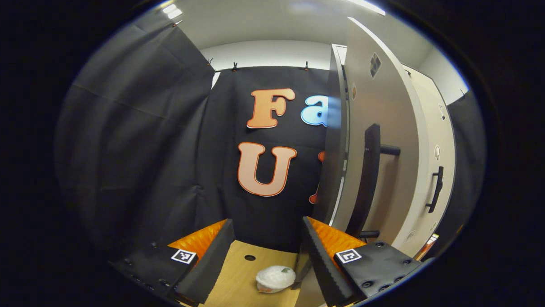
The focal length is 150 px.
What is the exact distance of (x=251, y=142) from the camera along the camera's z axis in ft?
2.54

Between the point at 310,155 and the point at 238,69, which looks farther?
the point at 238,69

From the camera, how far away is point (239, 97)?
2.724 feet

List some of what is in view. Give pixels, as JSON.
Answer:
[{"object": "floor", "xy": [236, 279]}]

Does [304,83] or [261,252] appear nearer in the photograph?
[261,252]

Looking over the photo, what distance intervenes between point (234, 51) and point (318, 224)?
1.26 metres

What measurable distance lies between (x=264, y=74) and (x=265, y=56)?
227 millimetres

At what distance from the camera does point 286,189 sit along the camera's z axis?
0.72 meters

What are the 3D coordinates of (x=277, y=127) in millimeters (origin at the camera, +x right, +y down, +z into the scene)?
(29, -160, 773)

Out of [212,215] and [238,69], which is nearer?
[212,215]

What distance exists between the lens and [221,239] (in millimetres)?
96

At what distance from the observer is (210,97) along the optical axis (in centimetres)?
77.4

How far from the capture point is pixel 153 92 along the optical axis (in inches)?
15.13

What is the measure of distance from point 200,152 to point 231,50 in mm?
919

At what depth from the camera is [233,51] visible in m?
0.82

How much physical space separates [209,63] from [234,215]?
45.35 inches

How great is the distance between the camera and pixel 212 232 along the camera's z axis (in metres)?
0.10

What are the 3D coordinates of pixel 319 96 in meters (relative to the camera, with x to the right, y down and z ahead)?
(0.292, -0.394, 0.782)
